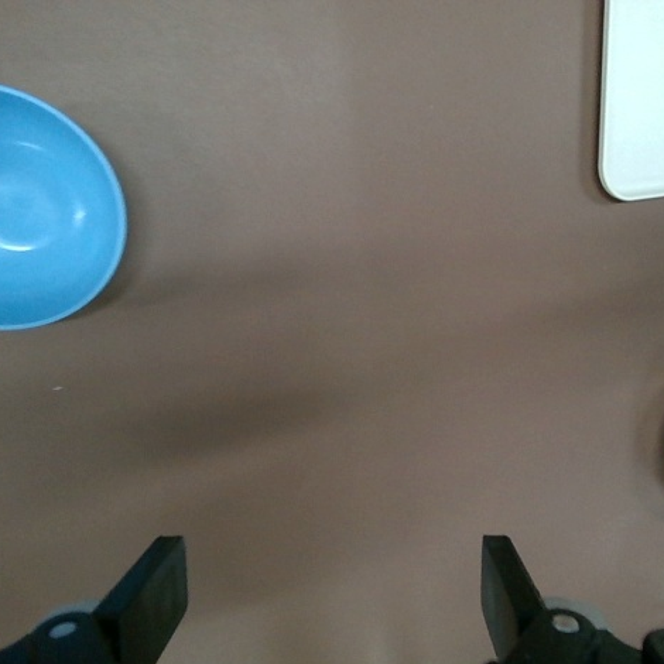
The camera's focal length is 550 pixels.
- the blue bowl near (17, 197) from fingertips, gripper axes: Left: 208 millimeters, up: 139 millimeters, forward: 184 millimeters.
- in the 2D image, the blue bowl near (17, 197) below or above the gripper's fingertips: Above.
